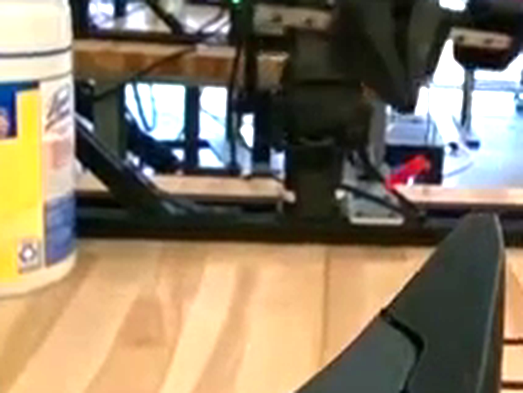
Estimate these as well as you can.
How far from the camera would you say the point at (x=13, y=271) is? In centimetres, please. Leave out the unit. 64.2
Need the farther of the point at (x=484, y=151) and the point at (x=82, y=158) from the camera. point at (x=484, y=151)
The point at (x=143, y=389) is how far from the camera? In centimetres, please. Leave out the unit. 53.0
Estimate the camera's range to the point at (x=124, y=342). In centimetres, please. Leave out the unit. 58.6
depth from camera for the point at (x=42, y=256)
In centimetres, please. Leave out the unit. 65.2
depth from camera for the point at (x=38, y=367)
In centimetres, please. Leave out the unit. 55.8
